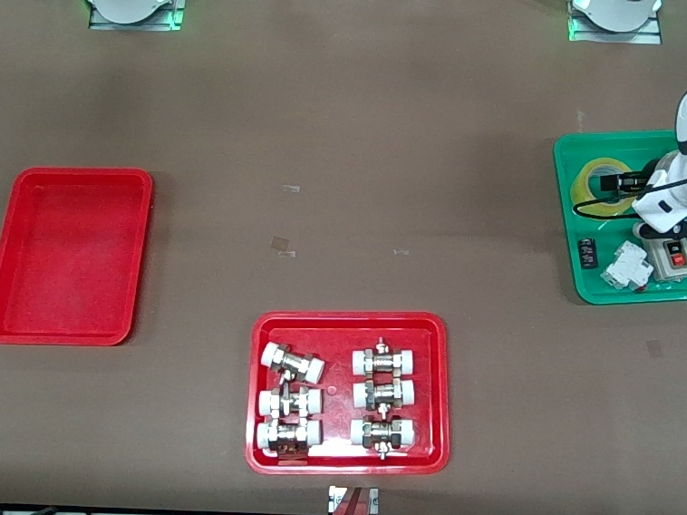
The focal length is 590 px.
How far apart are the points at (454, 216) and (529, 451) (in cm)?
43.5
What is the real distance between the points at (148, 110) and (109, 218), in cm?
24.2
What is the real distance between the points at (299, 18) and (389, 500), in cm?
96.1
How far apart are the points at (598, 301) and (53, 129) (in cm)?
110.7
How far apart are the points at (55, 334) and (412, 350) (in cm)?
63.6
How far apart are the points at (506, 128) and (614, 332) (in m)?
0.441
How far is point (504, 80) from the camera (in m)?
1.230
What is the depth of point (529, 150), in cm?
117.3
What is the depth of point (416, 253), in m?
1.107
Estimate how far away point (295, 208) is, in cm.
113.8
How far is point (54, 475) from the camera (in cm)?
97.9
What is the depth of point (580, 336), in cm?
105.3
